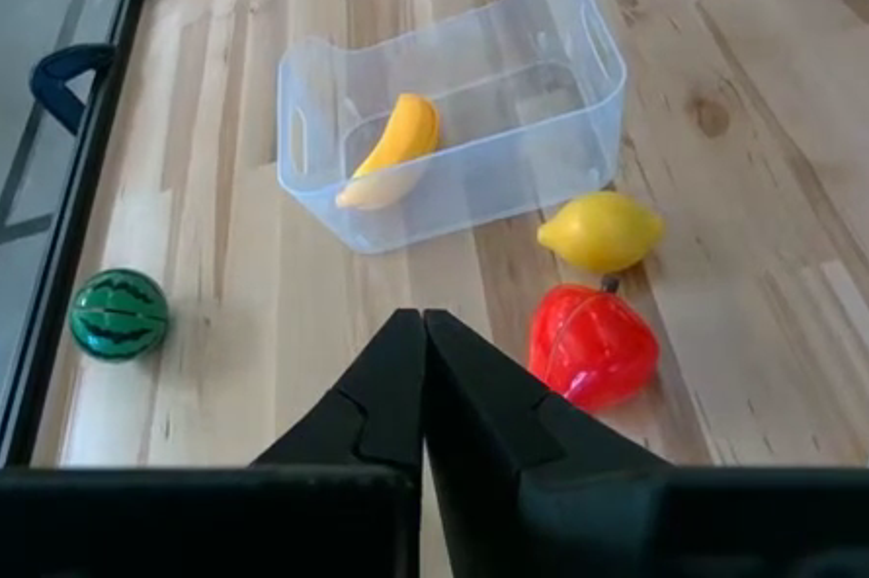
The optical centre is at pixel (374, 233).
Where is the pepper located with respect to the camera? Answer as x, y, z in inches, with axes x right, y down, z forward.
(4.0, 2.0, 11.5)
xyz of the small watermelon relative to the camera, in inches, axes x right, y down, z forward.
(-6.4, 2.0, 15.8)
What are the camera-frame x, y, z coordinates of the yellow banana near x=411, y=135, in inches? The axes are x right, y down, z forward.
(0.9, -2.5, 16.1)
